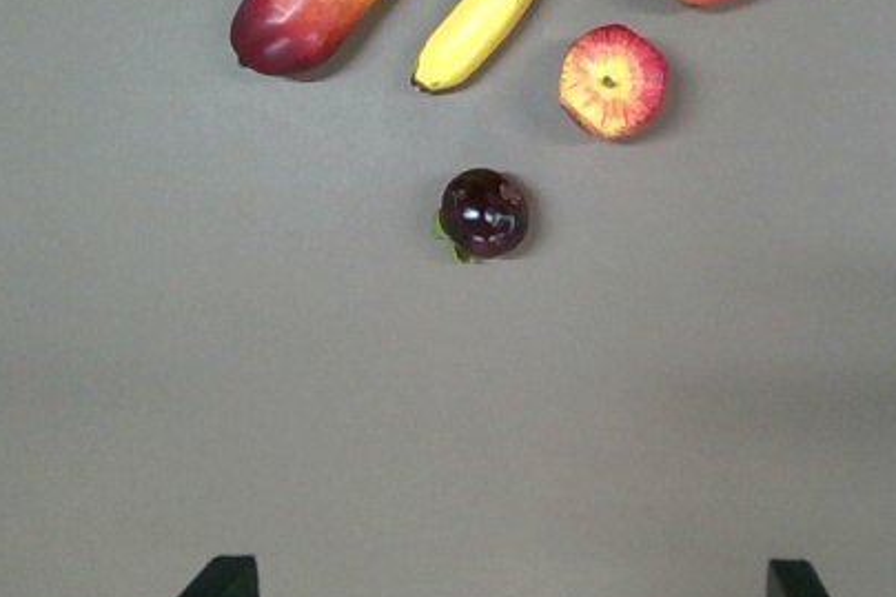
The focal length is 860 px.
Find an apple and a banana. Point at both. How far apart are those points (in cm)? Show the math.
Apple: pixel (615, 69), depth ≈ 53.1 cm
Banana: pixel (497, 1), depth ≈ 55.4 cm
Difference across the image ≈ 9.0 cm
Depth difference = 55.4 - 53.1 = 2.3 cm
Distance = sqrt(difference across the image^2 + depth difference^2) = sqrt(9.0^2 + 2.3^2) = 9.3 cm
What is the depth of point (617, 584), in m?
0.640
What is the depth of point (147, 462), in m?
0.660
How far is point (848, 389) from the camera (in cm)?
60.7
